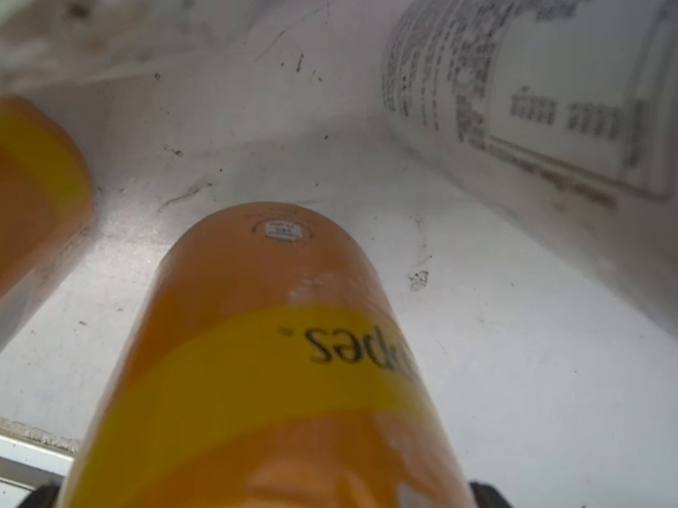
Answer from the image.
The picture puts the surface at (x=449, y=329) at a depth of 20.3 cm.
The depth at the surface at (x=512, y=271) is 19.9 cm.
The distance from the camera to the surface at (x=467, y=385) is 21.1 cm.
